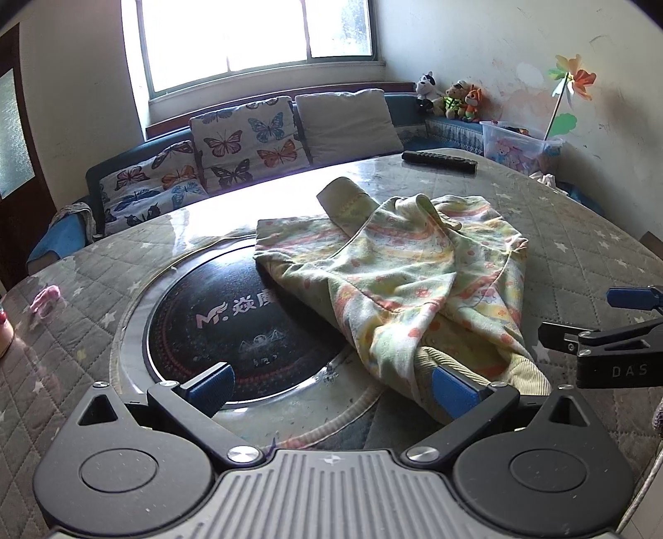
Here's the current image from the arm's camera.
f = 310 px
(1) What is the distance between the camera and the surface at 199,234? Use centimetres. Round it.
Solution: roughly 44 centimetres
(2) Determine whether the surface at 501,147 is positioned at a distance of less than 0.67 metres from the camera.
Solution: no
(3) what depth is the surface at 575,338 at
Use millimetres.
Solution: roughly 147 millimetres
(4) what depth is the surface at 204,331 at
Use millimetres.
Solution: roughly 283 millimetres
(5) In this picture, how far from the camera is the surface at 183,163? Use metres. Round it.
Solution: roughly 1.49 metres
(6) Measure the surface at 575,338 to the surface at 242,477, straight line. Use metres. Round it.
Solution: roughly 0.19 metres
